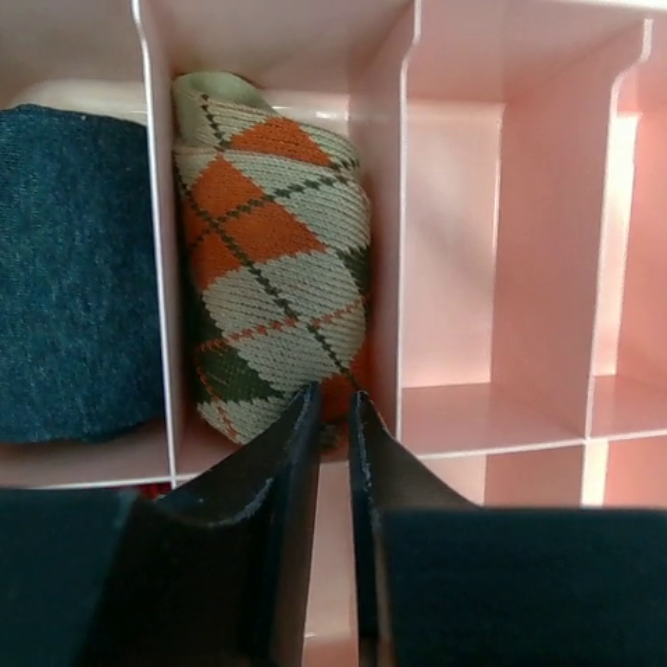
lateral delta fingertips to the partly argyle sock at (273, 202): Left 0.015 m
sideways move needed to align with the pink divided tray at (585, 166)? Right 0.071 m
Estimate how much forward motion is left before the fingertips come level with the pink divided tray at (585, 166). 0.057 m
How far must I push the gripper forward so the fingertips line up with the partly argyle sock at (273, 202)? 0.031 m
